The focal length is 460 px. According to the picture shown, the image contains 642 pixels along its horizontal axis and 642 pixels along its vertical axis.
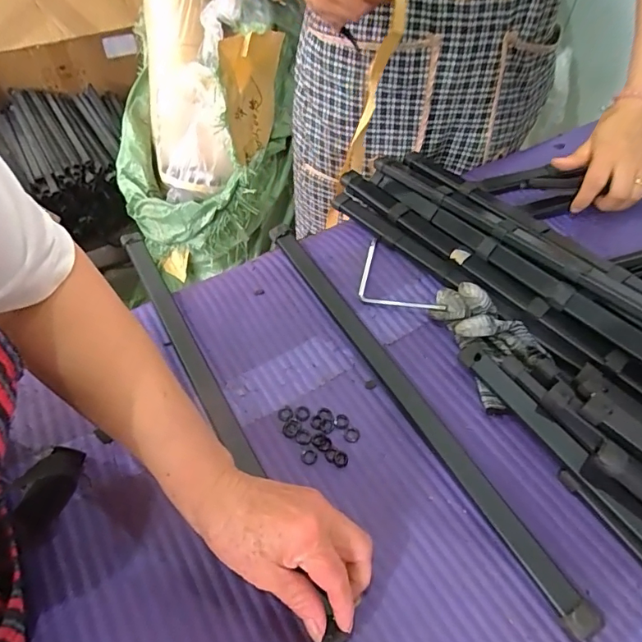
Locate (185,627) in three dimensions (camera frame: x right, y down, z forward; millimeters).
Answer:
(-86, 196, 297)

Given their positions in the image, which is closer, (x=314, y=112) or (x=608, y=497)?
(x=608, y=497)

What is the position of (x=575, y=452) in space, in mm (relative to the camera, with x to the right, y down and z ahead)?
(200, 103, 359)

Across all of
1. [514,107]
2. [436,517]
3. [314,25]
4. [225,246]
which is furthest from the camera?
[225,246]

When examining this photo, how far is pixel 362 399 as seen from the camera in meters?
0.420

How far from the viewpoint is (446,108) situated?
1.924 feet

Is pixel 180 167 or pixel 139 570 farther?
pixel 180 167

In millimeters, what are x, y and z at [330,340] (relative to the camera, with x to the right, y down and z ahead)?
(10, 19, 455)

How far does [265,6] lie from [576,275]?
38.99 inches

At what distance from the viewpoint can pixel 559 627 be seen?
313 millimetres

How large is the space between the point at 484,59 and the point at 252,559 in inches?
22.82

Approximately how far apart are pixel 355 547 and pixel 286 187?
1.124 meters

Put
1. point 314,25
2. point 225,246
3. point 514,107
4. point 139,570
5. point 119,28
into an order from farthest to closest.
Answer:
point 119,28 > point 225,246 > point 514,107 > point 314,25 > point 139,570

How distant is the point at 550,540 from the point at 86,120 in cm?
166.2

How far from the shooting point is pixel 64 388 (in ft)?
0.968

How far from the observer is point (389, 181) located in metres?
0.547

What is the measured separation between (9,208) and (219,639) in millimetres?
288

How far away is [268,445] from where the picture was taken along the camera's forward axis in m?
0.389

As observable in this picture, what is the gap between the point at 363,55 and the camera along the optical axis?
0.544m

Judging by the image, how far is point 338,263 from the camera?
50.6cm

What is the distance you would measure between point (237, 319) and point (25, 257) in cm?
23.2

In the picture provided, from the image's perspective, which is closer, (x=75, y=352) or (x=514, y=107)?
(x=75, y=352)

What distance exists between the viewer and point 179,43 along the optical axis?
1053 mm
